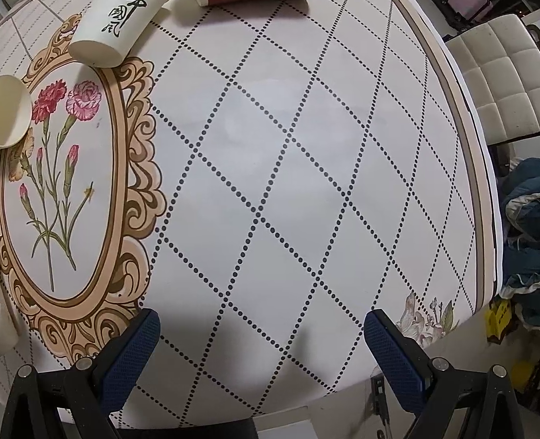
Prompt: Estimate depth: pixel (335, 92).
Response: Around 18 cm.

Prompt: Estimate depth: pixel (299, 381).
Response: Around 17 cm.

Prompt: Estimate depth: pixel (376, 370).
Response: Around 18 cm.

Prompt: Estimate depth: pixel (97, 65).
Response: Around 14 cm.

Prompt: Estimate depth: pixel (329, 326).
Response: Around 17 cm.

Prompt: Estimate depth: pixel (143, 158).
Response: Around 16 cm.

